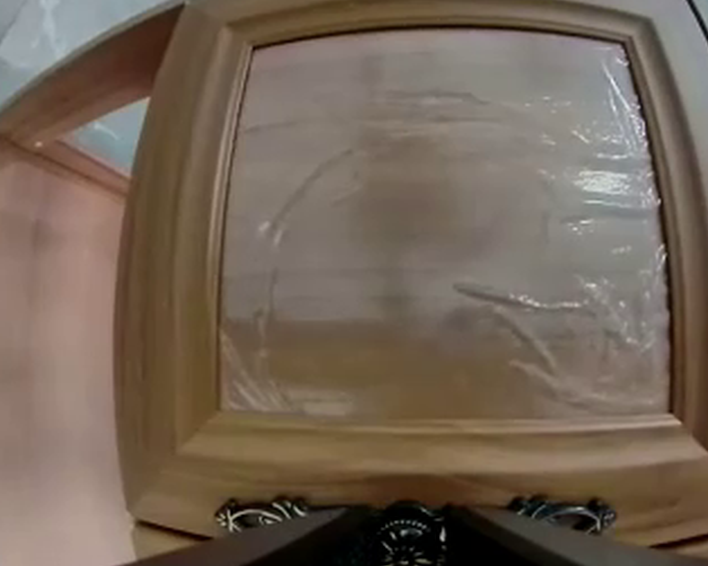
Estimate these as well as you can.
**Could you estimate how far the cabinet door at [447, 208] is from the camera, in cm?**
12.3 cm

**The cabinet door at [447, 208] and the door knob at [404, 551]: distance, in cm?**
11.7 cm

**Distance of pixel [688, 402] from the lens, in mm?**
88 mm

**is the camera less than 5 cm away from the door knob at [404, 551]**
no

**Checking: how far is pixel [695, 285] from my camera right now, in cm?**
9.7 cm

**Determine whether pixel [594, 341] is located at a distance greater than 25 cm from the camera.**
no

